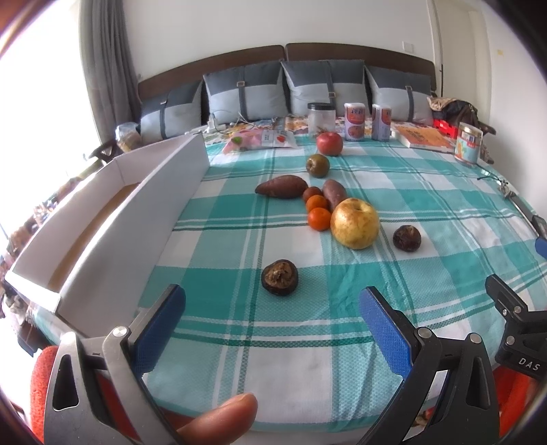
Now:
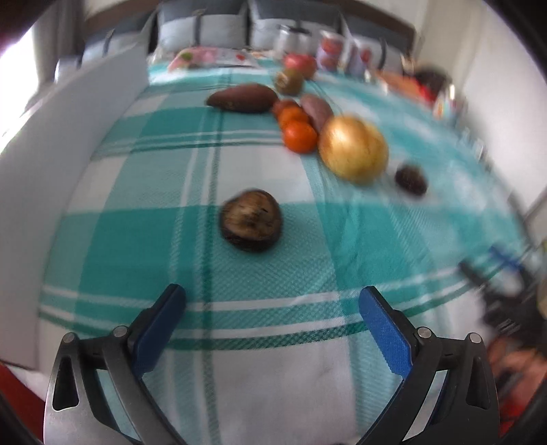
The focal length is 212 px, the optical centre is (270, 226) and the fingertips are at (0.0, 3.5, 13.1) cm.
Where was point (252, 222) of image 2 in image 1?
[278, 278]
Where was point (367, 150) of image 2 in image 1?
[356, 227]
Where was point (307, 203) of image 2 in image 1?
[319, 267]
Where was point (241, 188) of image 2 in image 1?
[276, 259]
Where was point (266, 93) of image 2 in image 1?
[298, 183]
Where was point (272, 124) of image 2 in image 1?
[302, 208]
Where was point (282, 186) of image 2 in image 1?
[304, 256]
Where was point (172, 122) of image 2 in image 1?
[232, 207]
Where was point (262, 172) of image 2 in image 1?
[292, 246]
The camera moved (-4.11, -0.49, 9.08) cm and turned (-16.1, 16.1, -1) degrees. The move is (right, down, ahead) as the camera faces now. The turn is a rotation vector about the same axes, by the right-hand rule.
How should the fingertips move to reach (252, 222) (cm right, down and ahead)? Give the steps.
In image 1: (278, 278)
Lens distortion: small
Corrected for the turn = (278, 278) rotated by (16.1, -16.1, 1) degrees = (217, 217)
Shift in x = 217 - 252 = -35 px
Pixels from centre = 217 - 270 = -53 px
Depth = (focal length * move right - pixels from centre * move ahead) / shift = (212 * (-4.11) - (-53) * 9.08) / (-35) = (-871.32 - (-481.24)) / (-35) = -390.08 / (-35) = 11.1 cm
Right of the camera = (x - centre x) * depth / focal length = (252 - 270) * 11.1 / 212 = -0.9 cm
Down from the camera = (y - centre y) * depth / focal length = (222 - 226) * 11.1 / 212 = -0.2 cm
Offset = (right, down, depth) - fingertips = (-0.9, -0.2, 11.1) - (0.0, 3.5, 13.1) = (-0.9, -3.7, -2.0) cm
Would closing now pinch that exact spot? no
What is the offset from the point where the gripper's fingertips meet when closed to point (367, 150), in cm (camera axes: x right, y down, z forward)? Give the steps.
In image 1: (356, 227)
Lens distortion: large, but it has little effect on this depth
Corrected for the turn = (356, 227) rotated by (16.1, -16.1, 1) degrees = (294, 169)
Shift in x = 294 - 367 = -73 px
Pixels from centre = 294 - 270 = 24 px
Depth = (focal length * move right - pixels from centre * move ahead) / shift = (212 * (-4.11) - 24 * 9.08) / (-73) = (-871.32 - 217.92) / (-73) = -1089.24 / (-73) = 14.9 cm
Right of the camera ~ 7.7 cm
Down from the camera ~ -6.1 cm
Offset = (right, down, depth) - fingertips = (7.7, -6.1, 14.9) - (0.0, 3.5, 13.1) = (7.7, -9.6, 1.8) cm
Would closing now pinch that exact spot? no
